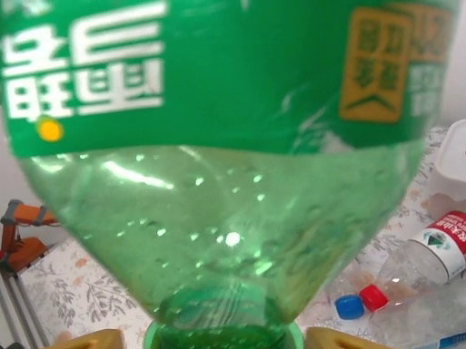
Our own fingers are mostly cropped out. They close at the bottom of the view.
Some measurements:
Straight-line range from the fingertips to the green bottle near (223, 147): 6 cm.
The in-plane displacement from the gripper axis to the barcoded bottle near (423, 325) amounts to 22 cm to the right and 19 cm down.
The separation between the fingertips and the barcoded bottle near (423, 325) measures 35 cm.
